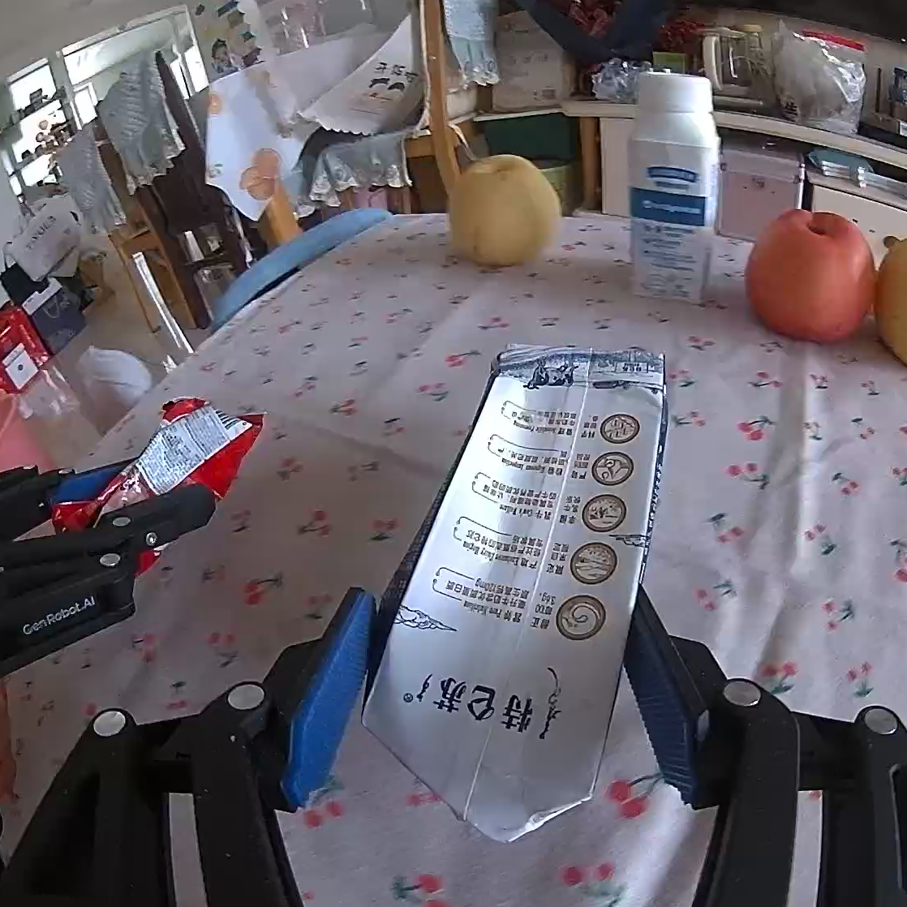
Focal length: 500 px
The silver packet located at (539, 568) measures 5.2 centimeters across.
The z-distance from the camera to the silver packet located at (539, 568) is 11.4 centimeters.
